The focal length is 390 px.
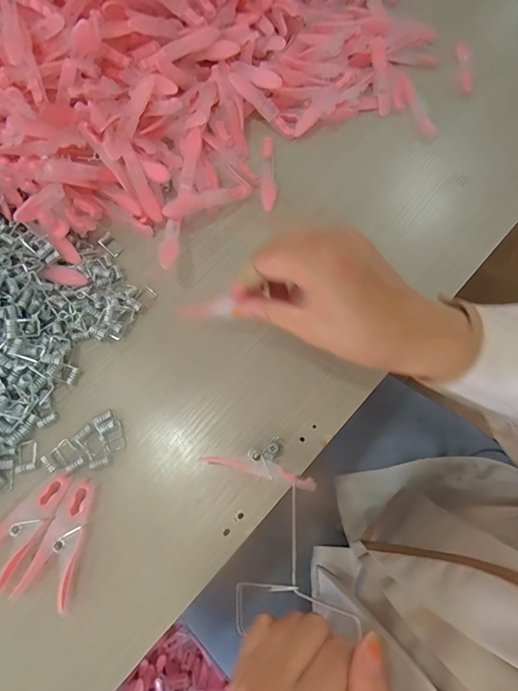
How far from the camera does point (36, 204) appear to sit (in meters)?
0.32

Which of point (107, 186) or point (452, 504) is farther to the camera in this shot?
point (452, 504)

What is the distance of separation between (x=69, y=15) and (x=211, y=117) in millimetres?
143

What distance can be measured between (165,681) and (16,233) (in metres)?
0.71

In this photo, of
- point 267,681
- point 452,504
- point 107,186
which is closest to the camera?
point 267,681

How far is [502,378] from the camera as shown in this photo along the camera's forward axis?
0.789 ft

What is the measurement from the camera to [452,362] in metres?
0.23

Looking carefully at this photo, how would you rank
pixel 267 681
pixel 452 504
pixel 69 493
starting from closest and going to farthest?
pixel 267 681 < pixel 69 493 < pixel 452 504

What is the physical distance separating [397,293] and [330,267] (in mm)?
46

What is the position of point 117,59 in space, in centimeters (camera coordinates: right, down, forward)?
(-12.9, -26.1, 35.7)

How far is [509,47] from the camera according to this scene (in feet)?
1.48

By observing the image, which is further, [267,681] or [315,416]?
[315,416]

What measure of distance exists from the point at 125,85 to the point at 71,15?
0.07 metres

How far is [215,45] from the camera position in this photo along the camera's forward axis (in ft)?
1.23

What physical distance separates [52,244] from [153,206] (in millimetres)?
90

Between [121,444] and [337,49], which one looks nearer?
[121,444]

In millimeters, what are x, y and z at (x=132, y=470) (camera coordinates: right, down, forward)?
(-92, 91, 287)

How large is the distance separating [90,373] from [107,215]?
5.80 inches

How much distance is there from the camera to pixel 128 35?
36.1cm

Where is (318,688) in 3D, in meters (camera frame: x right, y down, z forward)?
(0.030, 0.172, 0.197)

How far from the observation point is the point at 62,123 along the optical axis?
341 mm

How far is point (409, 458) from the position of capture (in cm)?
46.1

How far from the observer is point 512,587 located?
8.37 inches
